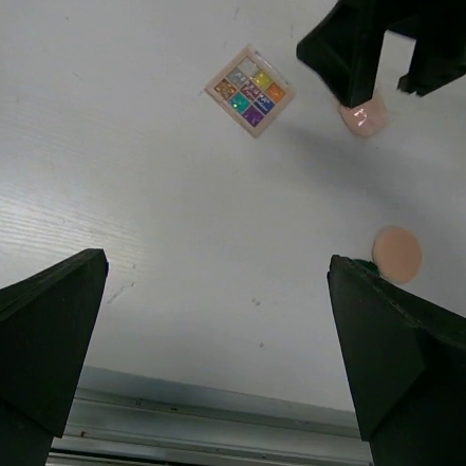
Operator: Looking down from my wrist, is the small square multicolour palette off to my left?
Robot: no
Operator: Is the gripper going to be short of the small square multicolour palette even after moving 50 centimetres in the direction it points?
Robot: no
